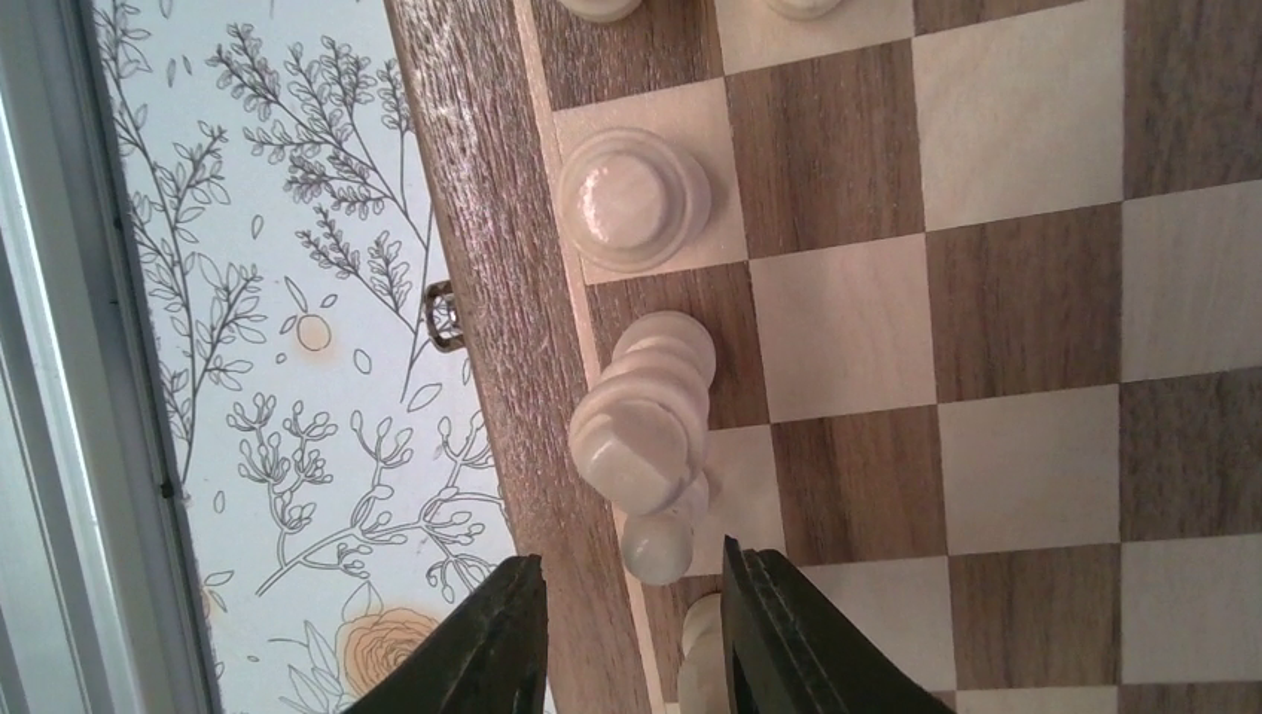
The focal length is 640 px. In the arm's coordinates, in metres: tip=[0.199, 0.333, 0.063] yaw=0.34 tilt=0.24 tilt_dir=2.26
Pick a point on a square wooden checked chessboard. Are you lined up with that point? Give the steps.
Square wooden checked chessboard: pixel (966, 278)
Where the gripper would land: (650, 569)
Error right in the image ≈ 0.052 m
Error up in the image ≈ 0.043 m
Image right, in the arm's axes = (cos(yaw), sin(yaw)) = (cos(0.34), sin(0.34)) = (0.943, 0.333)
Image up, in the arm's axes = (-sin(yaw), cos(yaw)) = (-0.333, 0.943)
Move = error right × image right + error up × image up = 0.052 × (0.943, 0.333) + 0.043 × (-0.333, 0.943) = (0.035, 0.058) m
New position = tip + move = (0.199, 0.333) + (0.035, 0.058) = (0.234, 0.391) m
Length of the move = √(0.035² + 0.058²) = 0.068 m
Lined up (within 0.02 m)? 0.068 ≥ 0.02, so no
